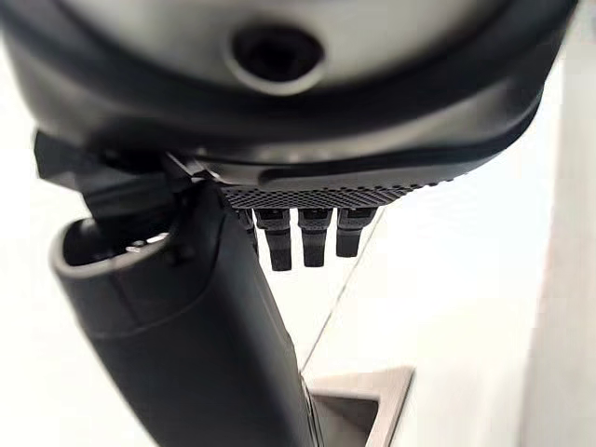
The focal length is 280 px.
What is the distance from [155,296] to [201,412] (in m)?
0.029

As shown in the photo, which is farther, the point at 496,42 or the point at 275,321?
the point at 275,321

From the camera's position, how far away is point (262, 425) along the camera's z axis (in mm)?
70

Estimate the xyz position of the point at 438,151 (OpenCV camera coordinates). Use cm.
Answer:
(2.8, -1.6, 5.5)

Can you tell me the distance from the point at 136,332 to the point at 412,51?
0.216 feet

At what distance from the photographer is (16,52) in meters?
0.041

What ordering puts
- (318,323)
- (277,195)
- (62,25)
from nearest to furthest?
1. (62,25)
2. (277,195)
3. (318,323)

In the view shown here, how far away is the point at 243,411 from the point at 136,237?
0.045 meters

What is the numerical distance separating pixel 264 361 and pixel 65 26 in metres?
0.070

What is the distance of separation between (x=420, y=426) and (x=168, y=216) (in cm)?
15.8

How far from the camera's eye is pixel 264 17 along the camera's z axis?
38mm

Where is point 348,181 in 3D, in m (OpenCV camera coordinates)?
(0.012, -0.012, 0.063)

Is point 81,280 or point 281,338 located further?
point 281,338

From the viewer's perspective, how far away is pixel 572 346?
132 mm

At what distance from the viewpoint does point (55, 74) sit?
0.138 feet

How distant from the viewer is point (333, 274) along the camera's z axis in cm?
71.2

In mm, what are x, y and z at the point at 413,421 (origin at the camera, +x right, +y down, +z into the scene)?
(61, 99, 148)

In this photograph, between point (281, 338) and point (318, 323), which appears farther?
point (318, 323)

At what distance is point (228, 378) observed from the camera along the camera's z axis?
0.061 meters

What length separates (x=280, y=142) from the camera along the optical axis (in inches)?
2.02

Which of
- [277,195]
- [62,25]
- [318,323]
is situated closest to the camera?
[62,25]

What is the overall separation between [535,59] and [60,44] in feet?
0.231

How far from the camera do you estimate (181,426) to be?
61 millimetres
